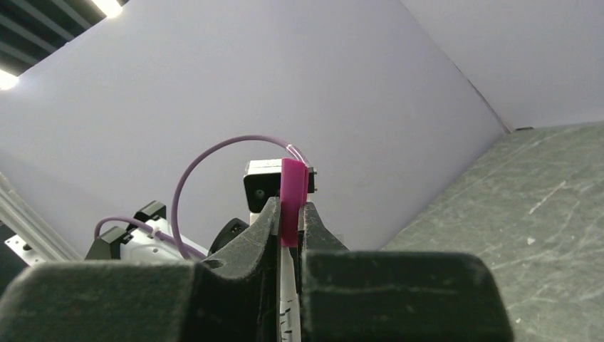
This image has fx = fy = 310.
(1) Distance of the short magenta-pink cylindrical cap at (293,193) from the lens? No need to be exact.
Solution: 6in, roughly.
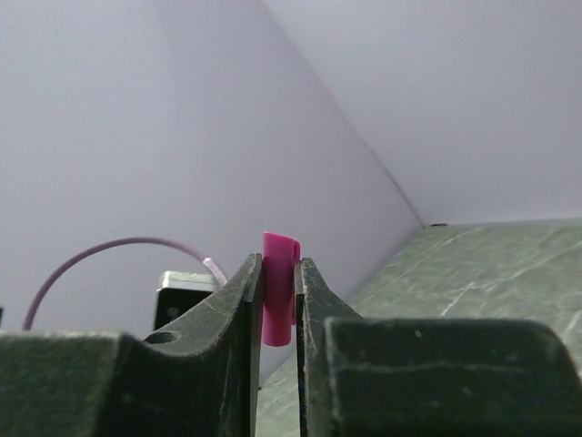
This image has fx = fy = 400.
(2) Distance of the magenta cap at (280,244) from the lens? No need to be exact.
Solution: 6in, roughly.
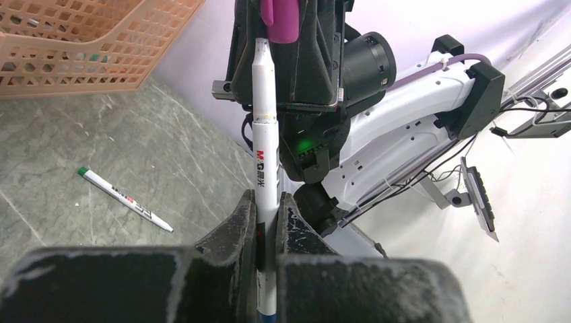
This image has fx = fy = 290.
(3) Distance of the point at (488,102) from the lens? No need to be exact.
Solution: 14in, roughly.
